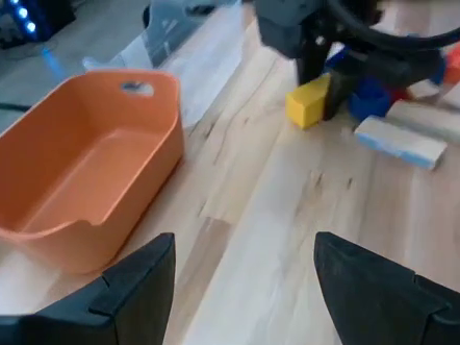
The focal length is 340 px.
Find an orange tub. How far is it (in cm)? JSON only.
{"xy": [54, 191], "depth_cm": 36.1}
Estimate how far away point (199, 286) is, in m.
0.265
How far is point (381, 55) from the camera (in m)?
0.258
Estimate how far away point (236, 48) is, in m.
0.509
